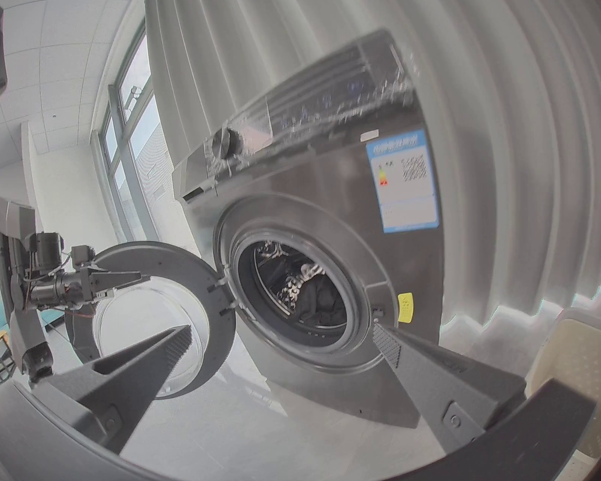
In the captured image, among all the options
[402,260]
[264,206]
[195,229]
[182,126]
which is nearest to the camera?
[402,260]

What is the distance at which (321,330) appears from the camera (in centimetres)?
48.8

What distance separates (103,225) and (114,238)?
12.25 inches

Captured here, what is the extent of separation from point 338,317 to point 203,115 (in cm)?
108.9

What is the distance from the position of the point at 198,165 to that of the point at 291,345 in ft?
1.637

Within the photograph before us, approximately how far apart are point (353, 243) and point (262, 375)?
73.4 cm

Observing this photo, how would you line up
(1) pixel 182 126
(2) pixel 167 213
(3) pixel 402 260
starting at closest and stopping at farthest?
(3) pixel 402 260, (1) pixel 182 126, (2) pixel 167 213

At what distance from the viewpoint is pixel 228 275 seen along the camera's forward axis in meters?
0.505

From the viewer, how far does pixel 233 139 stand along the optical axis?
0.298m

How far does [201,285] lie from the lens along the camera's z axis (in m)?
0.454

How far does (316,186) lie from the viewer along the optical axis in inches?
10.41

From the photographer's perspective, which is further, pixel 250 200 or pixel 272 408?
pixel 272 408

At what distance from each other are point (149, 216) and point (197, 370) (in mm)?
2437

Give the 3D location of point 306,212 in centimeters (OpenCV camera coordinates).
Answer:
(1.0, -4.2, 29.4)

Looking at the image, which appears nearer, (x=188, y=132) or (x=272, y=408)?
(x=272, y=408)

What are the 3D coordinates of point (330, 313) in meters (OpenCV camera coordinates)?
(0.082, 0.195, 0.510)

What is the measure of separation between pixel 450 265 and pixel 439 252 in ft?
0.098

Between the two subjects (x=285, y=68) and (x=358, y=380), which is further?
(x=285, y=68)

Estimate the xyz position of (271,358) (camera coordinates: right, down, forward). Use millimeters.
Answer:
(-86, 381, 577)

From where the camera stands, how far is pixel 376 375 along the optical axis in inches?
14.18

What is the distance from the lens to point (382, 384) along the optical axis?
36.1 cm

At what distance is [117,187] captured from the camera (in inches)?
99.17

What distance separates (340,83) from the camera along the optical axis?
186 mm
